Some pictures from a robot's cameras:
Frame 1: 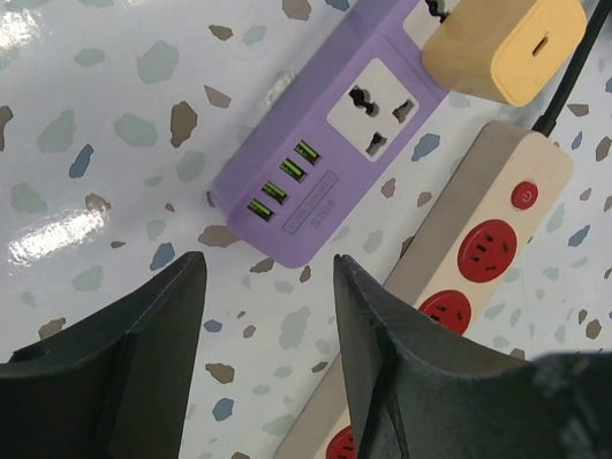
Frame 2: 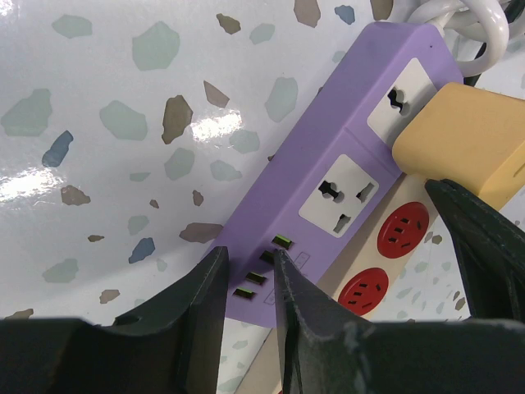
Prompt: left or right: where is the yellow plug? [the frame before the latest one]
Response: right

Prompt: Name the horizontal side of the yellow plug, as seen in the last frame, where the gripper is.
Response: left

